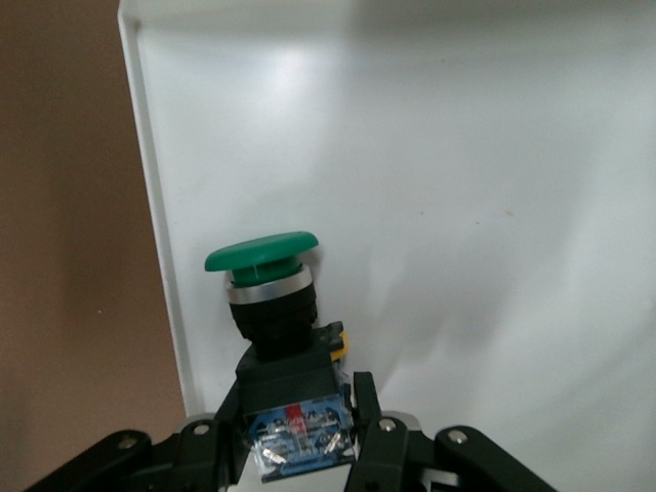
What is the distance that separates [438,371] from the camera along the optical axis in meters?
0.208

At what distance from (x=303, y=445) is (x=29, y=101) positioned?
20.3 cm

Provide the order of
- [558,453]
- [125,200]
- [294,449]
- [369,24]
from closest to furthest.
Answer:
[294,449], [369,24], [125,200], [558,453]

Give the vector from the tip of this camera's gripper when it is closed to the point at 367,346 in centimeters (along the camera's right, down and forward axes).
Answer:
(3.0, -0.9, 4.0)

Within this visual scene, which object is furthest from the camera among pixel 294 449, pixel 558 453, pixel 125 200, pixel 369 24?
pixel 558 453

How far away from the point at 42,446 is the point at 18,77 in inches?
8.08

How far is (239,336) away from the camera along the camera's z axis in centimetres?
20.1

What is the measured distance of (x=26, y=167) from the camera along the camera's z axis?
0.650ft

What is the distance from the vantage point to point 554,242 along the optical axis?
0.193 meters

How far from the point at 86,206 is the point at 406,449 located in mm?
190

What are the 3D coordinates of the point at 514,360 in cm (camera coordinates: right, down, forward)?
(9.6, 5.9, 20.7)

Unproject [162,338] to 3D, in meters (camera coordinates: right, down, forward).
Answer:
(-0.092, 0.050, 0.216)

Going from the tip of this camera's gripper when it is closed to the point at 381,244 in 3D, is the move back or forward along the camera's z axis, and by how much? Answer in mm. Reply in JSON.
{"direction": "forward", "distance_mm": 28}

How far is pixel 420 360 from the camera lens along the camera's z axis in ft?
0.676

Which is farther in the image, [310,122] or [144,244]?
[144,244]

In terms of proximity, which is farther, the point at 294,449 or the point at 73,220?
the point at 73,220

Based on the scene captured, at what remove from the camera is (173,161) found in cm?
18.3

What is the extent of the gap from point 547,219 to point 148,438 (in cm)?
18.8

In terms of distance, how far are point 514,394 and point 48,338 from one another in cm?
25.7

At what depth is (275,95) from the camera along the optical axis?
0.176 meters

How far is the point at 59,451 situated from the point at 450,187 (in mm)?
268

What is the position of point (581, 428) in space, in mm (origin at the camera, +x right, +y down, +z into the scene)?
(139, 100, 217)

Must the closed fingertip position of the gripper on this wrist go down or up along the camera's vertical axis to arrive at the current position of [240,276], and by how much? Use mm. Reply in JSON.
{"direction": "up", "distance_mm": 50}

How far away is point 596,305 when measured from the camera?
201 millimetres

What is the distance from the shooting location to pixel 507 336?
20.4 centimetres

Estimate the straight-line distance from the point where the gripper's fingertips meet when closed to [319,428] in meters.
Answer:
0.036

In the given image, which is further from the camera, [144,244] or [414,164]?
[144,244]
